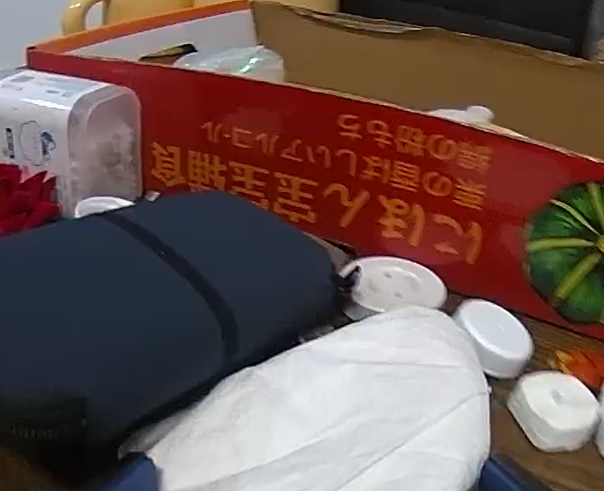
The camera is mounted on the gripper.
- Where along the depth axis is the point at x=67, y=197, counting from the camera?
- 269mm
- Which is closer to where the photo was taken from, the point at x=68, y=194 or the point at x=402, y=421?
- The point at x=402, y=421
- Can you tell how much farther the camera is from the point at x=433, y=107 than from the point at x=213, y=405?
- 301mm
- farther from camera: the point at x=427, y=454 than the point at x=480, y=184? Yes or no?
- No
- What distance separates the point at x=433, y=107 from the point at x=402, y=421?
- 352mm
